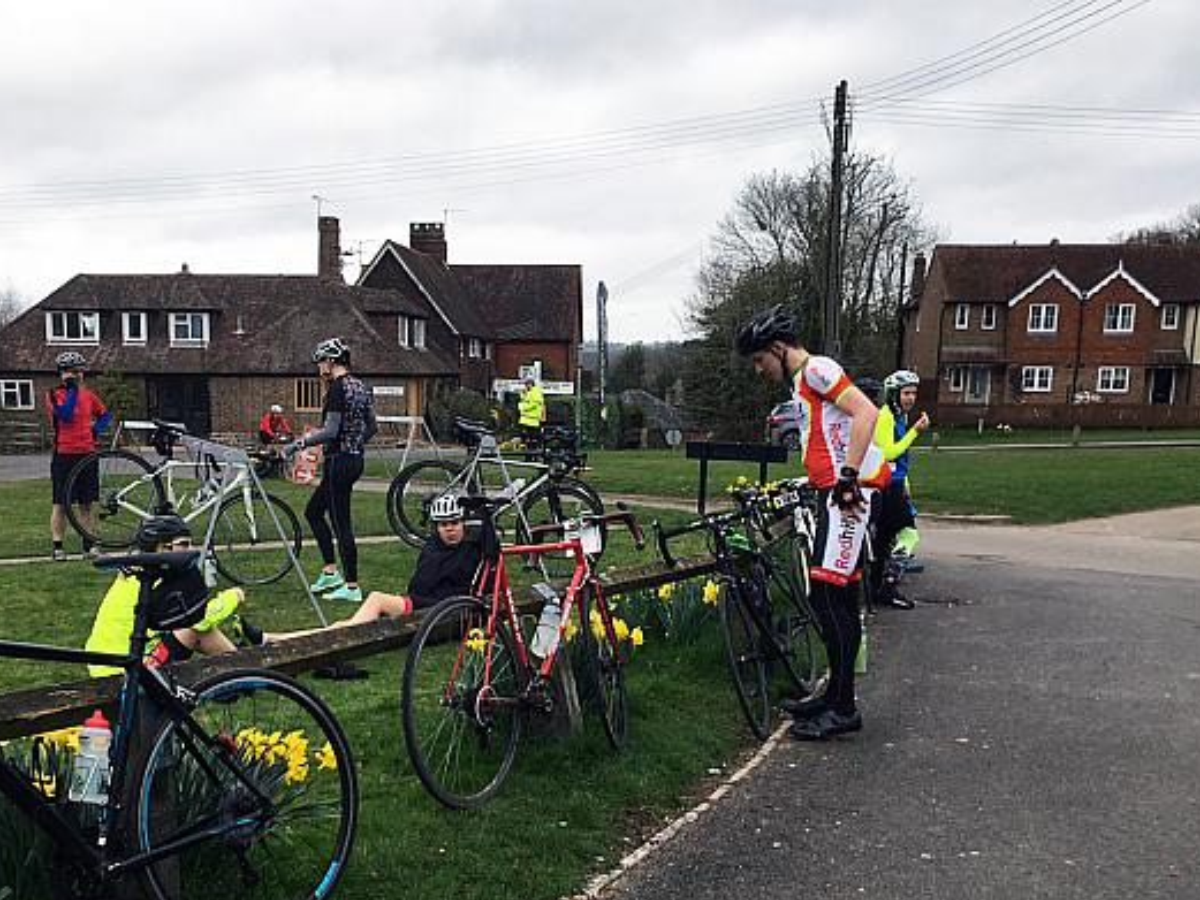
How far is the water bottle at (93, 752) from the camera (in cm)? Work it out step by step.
Opposite edges: (98, 710), (87, 804)
True span ≈ 27.6 cm
Span in pixels = √((98 - 87)² + (804 - 710)²) = 95 px
Focal length ≈ 1140 px
Distance = focal length · true span / span in pixels = 1140 · 27.6 / 95 = 331.2 cm
